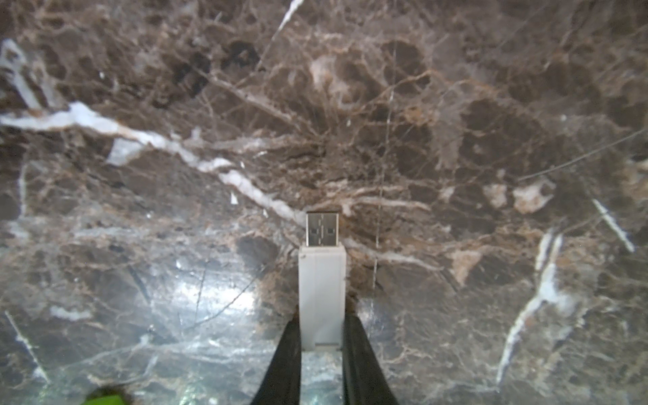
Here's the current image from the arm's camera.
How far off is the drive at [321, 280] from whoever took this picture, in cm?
8.8 centimetres.

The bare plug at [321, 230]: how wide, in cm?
1.8 centimetres.

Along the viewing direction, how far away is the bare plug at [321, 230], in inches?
3.5 inches.

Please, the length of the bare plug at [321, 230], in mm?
52 millimetres.

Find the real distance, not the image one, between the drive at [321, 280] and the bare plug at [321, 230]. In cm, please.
1.8 centimetres.

